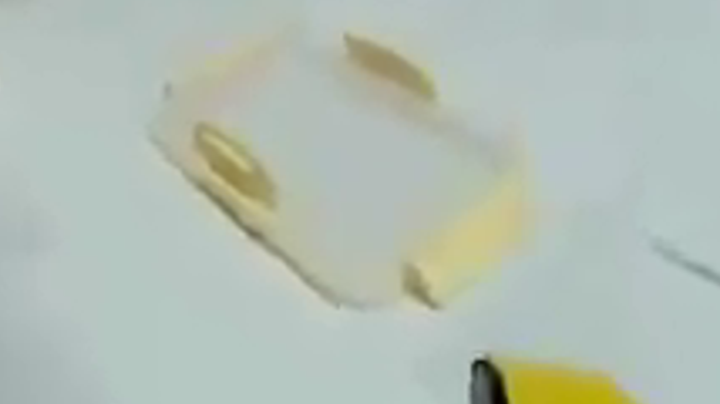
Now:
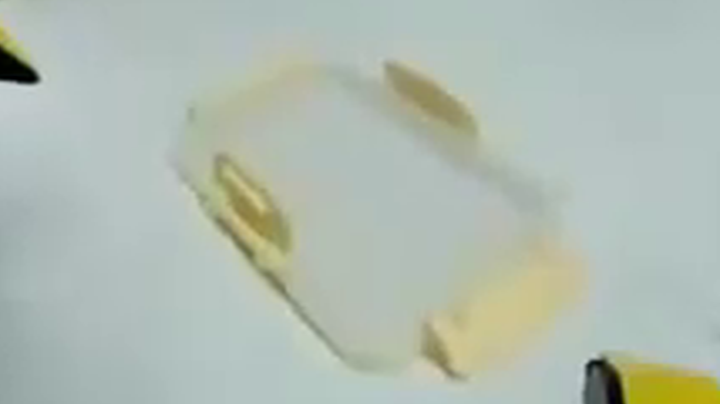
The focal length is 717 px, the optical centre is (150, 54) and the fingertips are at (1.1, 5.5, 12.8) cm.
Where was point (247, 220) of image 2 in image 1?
[231, 181]
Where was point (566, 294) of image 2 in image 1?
[530, 232]
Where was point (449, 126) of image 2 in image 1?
[408, 90]
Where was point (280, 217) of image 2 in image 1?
[265, 176]
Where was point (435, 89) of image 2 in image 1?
[394, 57]
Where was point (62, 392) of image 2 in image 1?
[67, 348]
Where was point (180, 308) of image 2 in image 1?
[173, 264]
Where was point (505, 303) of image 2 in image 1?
[475, 242]
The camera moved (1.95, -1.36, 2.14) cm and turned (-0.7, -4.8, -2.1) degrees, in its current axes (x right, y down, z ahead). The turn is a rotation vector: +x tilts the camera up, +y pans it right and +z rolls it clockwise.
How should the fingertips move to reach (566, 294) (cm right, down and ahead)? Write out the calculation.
In image 1: (530, 232)
Lens distortion: too large to triangulate
Estimated depth ≈ 21.5 cm
Right of the camera ≈ 14.9 cm
Down from the camera ≈ 8.6 cm
Offset = (right, down, depth) - fingertips = (14.9, 8.6, 21.5) - (1.1, 5.5, 12.8) = (13.8, 3.1, 8.7) cm
Between the fingers? no
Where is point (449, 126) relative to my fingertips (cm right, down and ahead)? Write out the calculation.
In image 1: (408, 90)
Lens distortion: too large to triangulate
Estimated depth ≈ 28.9 cm
Right of the camera ≈ 12.9 cm
Down from the camera ≈ 3.1 cm
Offset = (right, down, depth) - fingertips = (12.9, 3.1, 28.9) - (1.1, 5.5, 12.8) = (11.8, -2.4, 16.1) cm
Between the fingers? no
